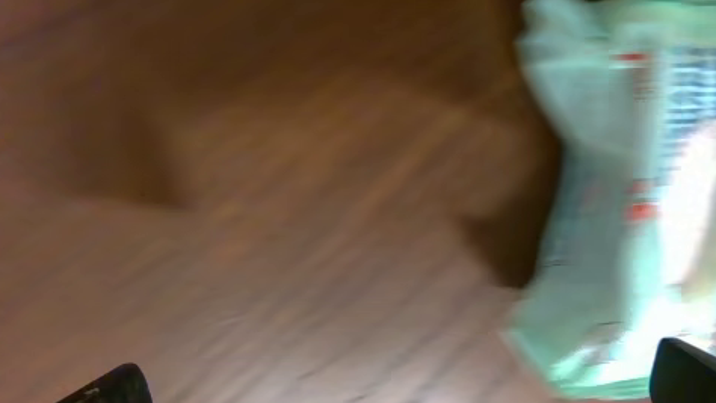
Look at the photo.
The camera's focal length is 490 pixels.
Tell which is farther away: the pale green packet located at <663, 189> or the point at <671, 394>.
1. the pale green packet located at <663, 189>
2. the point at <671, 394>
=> 1.
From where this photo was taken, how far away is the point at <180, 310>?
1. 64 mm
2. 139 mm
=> 2.
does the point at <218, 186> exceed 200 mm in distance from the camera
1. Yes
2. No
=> 2.
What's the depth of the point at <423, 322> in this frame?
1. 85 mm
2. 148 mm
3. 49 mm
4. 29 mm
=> 2.
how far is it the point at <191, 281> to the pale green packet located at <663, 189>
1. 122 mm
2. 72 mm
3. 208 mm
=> 1.
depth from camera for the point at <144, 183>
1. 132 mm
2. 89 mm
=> 1.
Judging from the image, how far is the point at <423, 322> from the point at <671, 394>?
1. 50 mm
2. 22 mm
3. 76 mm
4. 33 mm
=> 3.
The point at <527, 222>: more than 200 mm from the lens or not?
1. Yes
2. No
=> 2.
